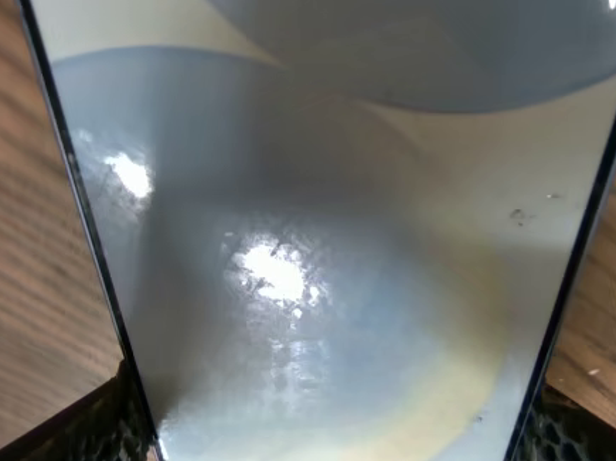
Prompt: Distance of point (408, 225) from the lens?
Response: 7.3 cm

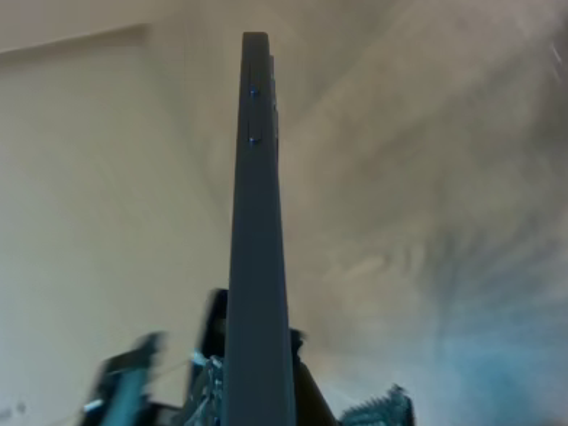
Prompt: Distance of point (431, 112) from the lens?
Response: 34.5 cm

